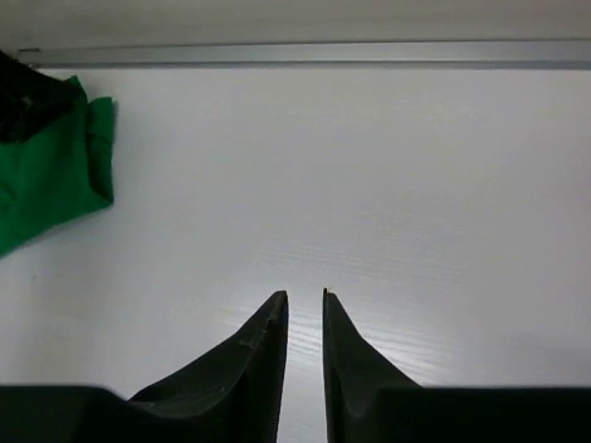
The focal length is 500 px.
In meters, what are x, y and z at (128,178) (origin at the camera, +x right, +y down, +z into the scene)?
(-0.196, -0.051, 0.596)

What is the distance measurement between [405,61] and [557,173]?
0.186 meters

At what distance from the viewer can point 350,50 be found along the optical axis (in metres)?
0.524

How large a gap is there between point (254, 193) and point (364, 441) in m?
0.486

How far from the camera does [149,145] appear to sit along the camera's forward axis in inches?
23.54

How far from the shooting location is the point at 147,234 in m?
0.562

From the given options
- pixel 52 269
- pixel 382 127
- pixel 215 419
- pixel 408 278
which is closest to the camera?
pixel 215 419

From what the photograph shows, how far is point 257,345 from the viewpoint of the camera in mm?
101

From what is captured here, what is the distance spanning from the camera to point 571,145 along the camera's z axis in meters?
0.409

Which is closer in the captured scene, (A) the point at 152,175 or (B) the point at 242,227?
(B) the point at 242,227

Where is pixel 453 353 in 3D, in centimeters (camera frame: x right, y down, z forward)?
(13.1, 10.9, 40.0)

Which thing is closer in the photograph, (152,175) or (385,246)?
(385,246)

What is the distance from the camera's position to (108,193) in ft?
1.955

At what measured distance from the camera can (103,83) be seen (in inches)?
26.01

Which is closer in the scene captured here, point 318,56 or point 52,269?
point 318,56

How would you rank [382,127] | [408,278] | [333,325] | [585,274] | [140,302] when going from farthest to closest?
[140,302] > [382,127] > [408,278] > [585,274] > [333,325]

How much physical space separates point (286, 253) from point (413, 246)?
0.125 meters

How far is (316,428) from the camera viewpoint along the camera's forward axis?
0.428 metres

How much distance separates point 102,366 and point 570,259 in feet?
1.557

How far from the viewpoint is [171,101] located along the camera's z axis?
604 mm

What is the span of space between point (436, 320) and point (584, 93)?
235mm

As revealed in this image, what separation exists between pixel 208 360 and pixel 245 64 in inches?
20.66

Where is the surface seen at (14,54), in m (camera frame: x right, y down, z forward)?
(-0.418, -0.248, 0.762)
